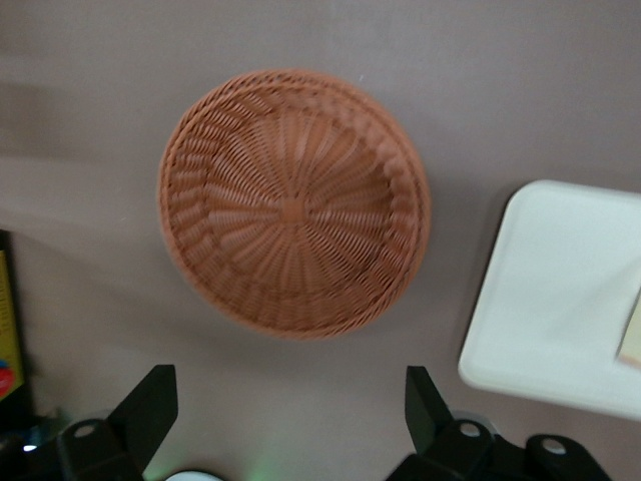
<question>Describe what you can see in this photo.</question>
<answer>A round, brown woven basket sits empty on a plain grey surface. To its right is part of a white tray or board with rounded corners and a pale item at the photo's edge, and on the left edge is a partly visible black and yellow item with a bit of red. Two black gripper fingers reach in from the bottom.</answer>
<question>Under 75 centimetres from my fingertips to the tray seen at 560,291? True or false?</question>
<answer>True.</answer>
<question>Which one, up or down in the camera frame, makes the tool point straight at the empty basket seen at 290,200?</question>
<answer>Up.</answer>
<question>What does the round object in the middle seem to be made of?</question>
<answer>Woven wicker, or plastic made to look like it.</answer>
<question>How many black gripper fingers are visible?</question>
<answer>There are two black gripper fingers.</answer>
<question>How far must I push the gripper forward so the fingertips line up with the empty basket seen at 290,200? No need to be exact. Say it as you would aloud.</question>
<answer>Thirty centimetres.</answer>
